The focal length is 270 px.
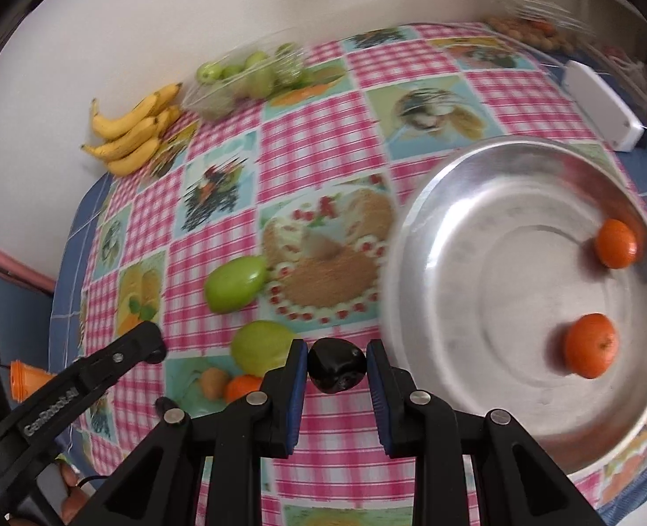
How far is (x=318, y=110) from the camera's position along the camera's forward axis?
267mm

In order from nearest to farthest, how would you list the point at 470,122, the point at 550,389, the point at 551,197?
the point at 550,389 → the point at 551,197 → the point at 470,122

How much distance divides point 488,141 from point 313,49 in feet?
1.17

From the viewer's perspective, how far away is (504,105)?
19.5 centimetres

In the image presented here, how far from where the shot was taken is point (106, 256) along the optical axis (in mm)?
345

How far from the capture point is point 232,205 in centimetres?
25.8

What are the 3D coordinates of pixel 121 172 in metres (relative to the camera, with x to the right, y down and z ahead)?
(-0.397, -0.183, 0.399)

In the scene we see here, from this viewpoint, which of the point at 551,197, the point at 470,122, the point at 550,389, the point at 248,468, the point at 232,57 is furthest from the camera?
the point at 232,57

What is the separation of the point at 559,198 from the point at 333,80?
28.0 cm

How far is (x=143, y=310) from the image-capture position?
0.26m

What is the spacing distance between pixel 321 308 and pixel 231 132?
263 millimetres

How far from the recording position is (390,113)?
0.23 metres

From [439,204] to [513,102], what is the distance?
180 millimetres

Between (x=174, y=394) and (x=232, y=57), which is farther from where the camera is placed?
(x=232, y=57)

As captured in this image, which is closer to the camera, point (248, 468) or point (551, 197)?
point (248, 468)

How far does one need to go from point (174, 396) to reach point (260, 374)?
5.00 inches

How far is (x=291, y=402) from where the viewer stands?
7.6 centimetres

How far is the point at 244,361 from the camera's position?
16.2cm

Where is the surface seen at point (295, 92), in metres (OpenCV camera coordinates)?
(-0.038, -0.220, 0.298)

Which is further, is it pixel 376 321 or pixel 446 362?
pixel 376 321

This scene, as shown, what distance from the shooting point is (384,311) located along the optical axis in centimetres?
14.1

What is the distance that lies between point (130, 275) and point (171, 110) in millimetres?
317

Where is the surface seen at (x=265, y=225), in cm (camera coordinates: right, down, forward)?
(-5.1, -3.3, 23.2)
